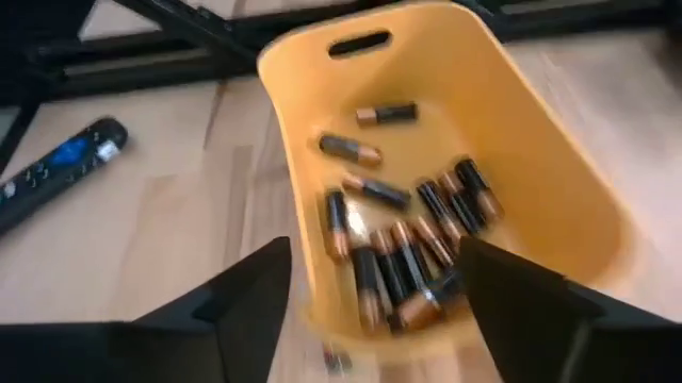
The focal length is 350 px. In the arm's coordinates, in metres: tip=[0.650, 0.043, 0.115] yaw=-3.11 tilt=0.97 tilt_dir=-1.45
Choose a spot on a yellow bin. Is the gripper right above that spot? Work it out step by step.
Yellow bin: pixel (441, 67)
Spot straight below the gripper: (389, 331)
Offset right in the picture ≈ 0.052 m
Offset up in the picture ≈ 0.180 m
Picture right, in the arm's axes = (cos(yaw), sin(yaw)) = (cos(-3.11), sin(-3.11)) = (-1.000, -0.032)
Picture up, in the arm's axes = (-sin(yaw), cos(yaw)) = (0.032, -1.000)
Move = offset right × picture right + offset up × picture up = 0.052 × (-1.000, -0.032) + 0.180 × (0.032, -1.000) = (-0.046, -0.182) m
New position = tip + move = (0.650, 0.043) + (-0.046, -0.182) = (0.604, -0.139) m
Distance to move = √((-0.046)² + (-0.182)²) = 0.188 m
Lined up (within 0.02 m)? 0.188 ≥ 0.02, so no
